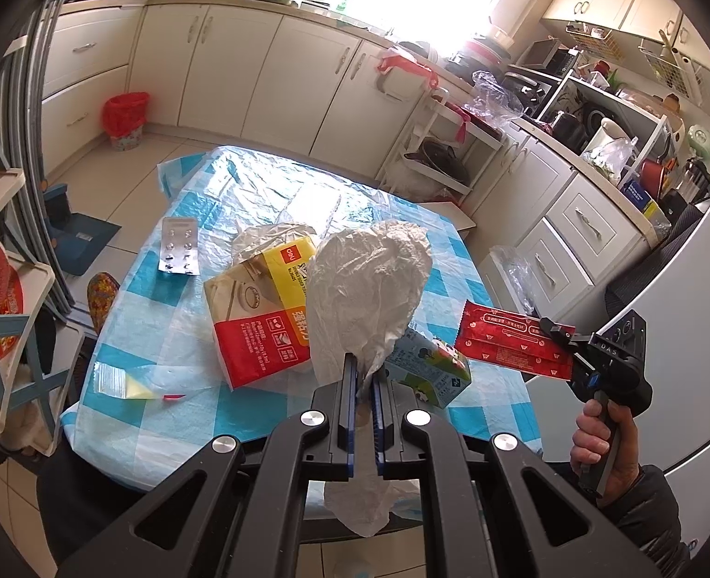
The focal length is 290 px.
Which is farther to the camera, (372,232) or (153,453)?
(153,453)

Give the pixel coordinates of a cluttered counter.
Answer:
[592, 142]

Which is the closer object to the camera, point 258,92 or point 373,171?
point 258,92

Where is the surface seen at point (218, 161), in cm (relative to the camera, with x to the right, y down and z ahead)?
(-21.4, -19.9, 37.9)

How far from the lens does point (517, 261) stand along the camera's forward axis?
2.867 feet

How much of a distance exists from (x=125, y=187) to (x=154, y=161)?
9.28 inches

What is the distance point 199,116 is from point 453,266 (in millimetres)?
1381

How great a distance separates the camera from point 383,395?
88 millimetres

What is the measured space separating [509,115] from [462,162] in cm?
43.3

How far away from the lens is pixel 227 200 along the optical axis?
1.109ft

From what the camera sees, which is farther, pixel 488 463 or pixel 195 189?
pixel 195 189

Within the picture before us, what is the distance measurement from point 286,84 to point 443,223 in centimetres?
104.3

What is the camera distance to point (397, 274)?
103mm

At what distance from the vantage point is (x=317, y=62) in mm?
960

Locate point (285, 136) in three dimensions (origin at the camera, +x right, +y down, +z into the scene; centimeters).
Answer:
(-34.2, -74.6, 123.3)

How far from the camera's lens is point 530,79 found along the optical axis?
1025mm

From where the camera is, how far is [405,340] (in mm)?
242

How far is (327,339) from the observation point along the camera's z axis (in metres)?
0.110
